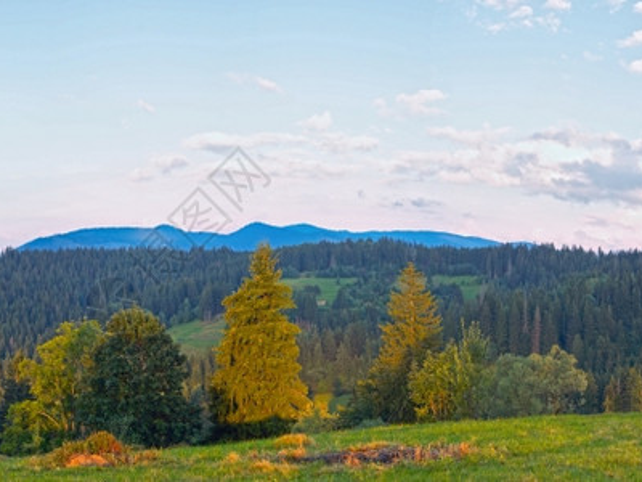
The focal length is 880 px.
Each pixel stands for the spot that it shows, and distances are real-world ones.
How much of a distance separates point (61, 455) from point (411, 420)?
5275 centimetres

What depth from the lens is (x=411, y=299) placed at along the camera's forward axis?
7511cm

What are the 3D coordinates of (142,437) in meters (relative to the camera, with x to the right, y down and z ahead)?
(-10.57, 11.70, 51.30)

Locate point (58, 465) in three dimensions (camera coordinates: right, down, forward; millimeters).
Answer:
(-6924, 5965, 22625)

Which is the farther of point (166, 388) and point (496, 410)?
point (496, 410)

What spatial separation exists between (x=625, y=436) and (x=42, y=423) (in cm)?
3779

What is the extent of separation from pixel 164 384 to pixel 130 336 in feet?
11.6

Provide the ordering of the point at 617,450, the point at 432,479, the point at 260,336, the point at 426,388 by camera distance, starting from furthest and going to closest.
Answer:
the point at 426,388, the point at 260,336, the point at 617,450, the point at 432,479

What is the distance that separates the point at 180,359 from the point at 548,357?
33.2m

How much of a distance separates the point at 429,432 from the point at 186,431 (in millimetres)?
21816

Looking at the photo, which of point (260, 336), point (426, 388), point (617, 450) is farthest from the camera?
point (426, 388)

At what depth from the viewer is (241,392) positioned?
168ft

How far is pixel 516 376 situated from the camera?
6976 cm

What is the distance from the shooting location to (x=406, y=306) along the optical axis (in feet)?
248

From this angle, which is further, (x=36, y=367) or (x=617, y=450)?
(x=36, y=367)

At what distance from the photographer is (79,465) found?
2256cm

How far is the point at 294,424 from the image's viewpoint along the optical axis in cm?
5302

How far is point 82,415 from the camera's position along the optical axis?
51608 mm

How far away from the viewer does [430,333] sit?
250 ft

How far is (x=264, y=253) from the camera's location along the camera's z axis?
52.2 m

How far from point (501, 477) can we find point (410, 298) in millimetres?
55346

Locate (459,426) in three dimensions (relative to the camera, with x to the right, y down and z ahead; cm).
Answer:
(541, 743, 3661)

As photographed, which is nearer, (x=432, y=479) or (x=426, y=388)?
(x=432, y=479)
